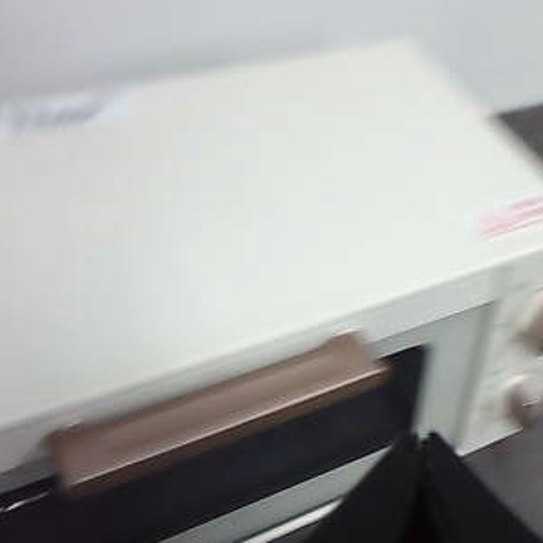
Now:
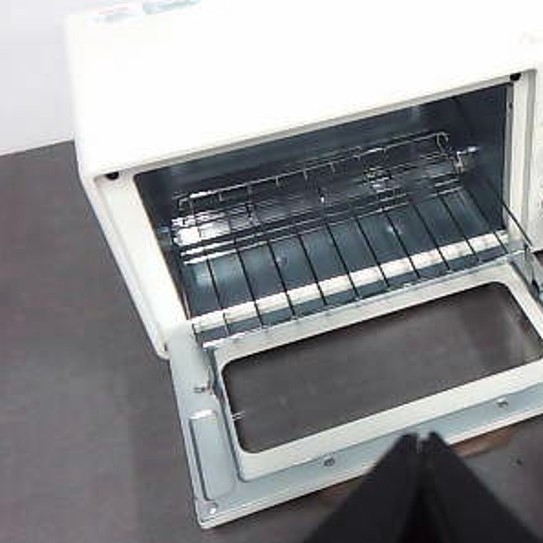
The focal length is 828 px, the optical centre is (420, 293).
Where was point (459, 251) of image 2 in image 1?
hidden
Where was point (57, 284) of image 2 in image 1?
out of view
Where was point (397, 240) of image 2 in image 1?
[287, 452]
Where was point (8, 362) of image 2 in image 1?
out of view
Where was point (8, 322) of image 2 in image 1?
out of view
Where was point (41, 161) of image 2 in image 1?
out of view
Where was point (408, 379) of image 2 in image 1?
out of view
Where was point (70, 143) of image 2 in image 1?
out of view
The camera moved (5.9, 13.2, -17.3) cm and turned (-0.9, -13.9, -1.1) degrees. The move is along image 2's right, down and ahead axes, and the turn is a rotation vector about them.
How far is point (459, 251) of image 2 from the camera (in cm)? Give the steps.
Match in image 1: hidden, so can't triangulate
Depth ≈ 65.7 cm
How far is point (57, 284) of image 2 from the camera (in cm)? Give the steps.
Match in image 1: out of view, so can't triangulate
Depth ≈ 71.9 cm
